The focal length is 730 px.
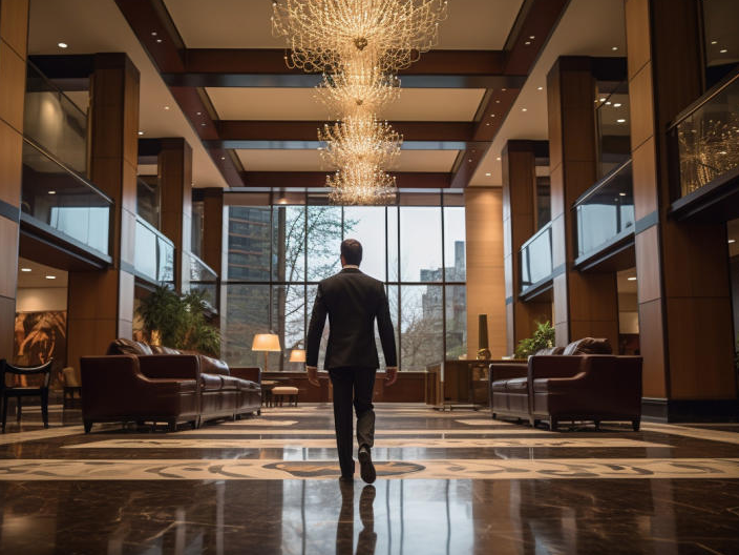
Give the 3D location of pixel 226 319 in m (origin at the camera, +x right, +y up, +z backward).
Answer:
(-4.09, -1.18, -20.73)

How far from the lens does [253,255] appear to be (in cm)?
2147

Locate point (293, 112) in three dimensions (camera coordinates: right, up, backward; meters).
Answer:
(-1.67, 3.60, -15.96)

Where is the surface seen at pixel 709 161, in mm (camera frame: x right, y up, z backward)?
(3661, 1251, -7920)

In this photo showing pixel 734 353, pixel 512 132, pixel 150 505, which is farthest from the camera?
pixel 512 132

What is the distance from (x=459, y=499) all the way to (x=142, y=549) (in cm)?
130

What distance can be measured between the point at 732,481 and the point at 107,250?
34.4 ft

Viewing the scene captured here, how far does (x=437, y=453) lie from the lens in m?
4.76

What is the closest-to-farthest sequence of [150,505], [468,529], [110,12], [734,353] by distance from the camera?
[468,529] < [150,505] < [734,353] < [110,12]

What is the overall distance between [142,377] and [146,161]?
1135 centimetres

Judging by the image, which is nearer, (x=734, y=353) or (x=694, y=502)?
(x=694, y=502)

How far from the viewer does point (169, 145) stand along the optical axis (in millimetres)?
16291

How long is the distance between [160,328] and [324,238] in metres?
8.86

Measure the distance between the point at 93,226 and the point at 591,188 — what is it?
7796 millimetres

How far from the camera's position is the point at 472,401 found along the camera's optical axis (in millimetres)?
13039

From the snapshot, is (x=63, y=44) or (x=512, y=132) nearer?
(x=63, y=44)

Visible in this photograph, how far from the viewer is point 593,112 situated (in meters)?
13.0

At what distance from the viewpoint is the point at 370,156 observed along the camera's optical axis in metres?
12.5

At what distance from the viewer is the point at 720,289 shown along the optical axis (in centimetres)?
851

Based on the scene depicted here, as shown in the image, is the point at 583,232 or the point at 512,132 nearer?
the point at 583,232

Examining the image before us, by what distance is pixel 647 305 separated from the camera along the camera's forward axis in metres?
8.97

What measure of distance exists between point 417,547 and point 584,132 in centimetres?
1192

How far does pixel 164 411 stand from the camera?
695 cm
